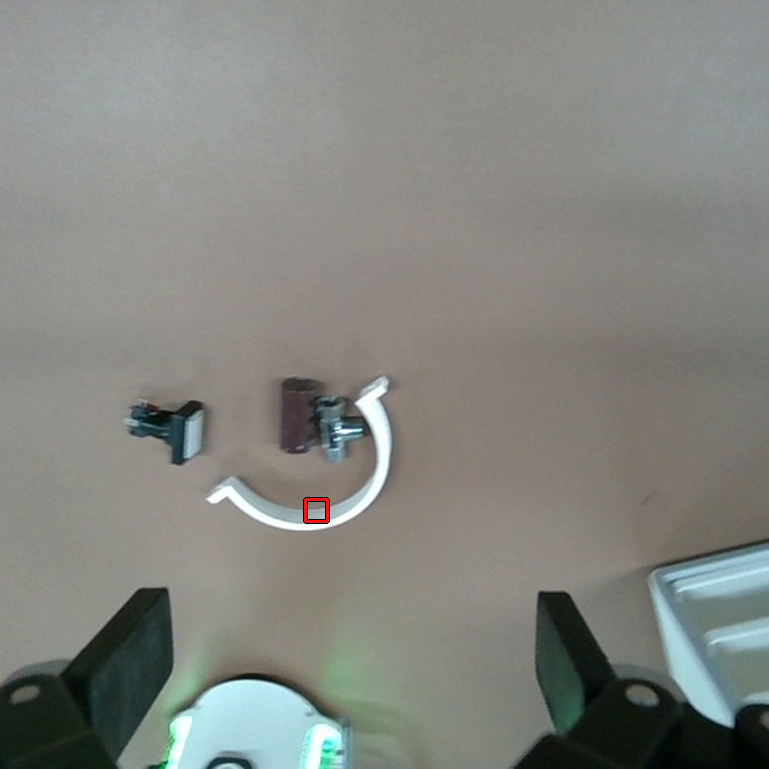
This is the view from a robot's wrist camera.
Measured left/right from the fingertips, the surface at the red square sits 2.5 in left.
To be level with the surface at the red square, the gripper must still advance 16.5 in.
